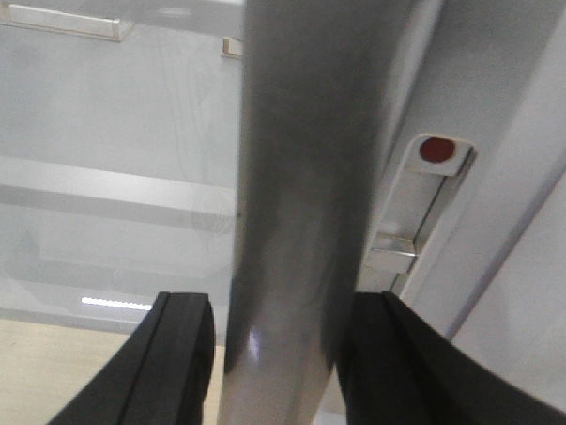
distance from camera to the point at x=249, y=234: 69 mm
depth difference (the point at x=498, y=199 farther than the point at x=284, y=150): 135 mm
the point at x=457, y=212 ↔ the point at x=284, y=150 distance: 160 mm
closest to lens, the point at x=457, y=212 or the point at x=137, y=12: the point at x=137, y=12
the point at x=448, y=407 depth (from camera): 67 mm
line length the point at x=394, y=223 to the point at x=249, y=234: 152 mm
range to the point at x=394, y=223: 210 mm
